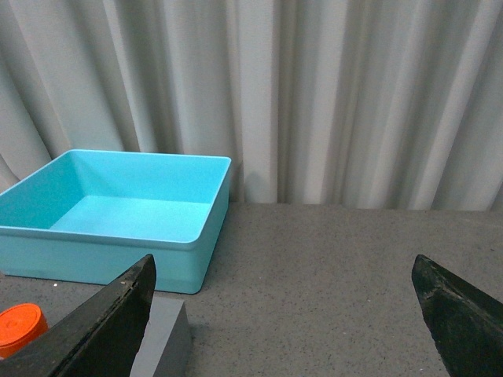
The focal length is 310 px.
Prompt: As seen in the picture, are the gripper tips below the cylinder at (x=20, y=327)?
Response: No.

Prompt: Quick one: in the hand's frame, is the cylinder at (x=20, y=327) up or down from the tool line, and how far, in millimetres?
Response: For the arm to point straight at the cylinder at (x=20, y=327), its up/down shift in the gripper's frame is 180 millimetres down.

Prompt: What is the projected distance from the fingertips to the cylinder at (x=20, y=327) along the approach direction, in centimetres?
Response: The fingertips would come level with the cylinder at (x=20, y=327) after a forward move of 10.7 centimetres.

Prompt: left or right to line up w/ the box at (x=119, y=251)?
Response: To reach the box at (x=119, y=251), the hand has to go left.

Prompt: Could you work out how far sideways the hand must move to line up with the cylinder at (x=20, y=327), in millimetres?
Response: In the left-right direction, the cylinder at (x=20, y=327) is displaced from the claw by 221 millimetres to the left.

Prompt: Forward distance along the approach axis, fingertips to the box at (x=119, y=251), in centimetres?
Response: Looking down the gripper's axis, the fingertips are behind the box at (x=119, y=251) by 22.1 centimetres.

